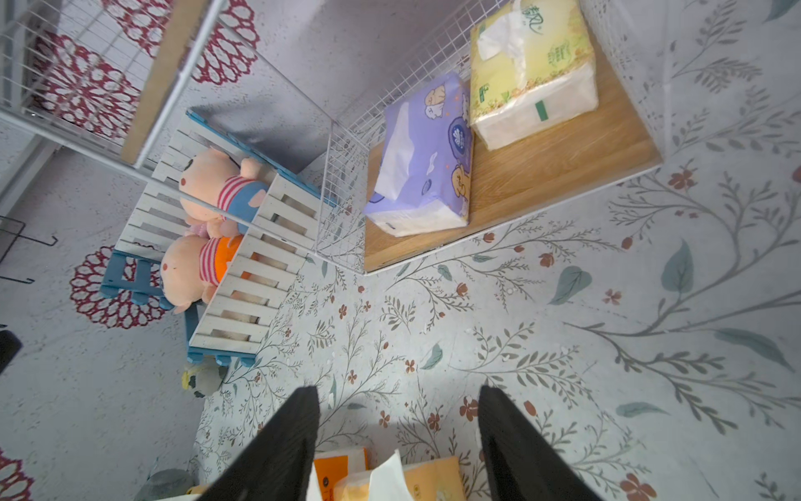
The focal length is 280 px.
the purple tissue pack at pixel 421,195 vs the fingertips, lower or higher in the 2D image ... Higher
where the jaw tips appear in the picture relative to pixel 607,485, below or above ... Above
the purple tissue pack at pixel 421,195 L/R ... Right
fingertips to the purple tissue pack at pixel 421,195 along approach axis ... 18 centimeters
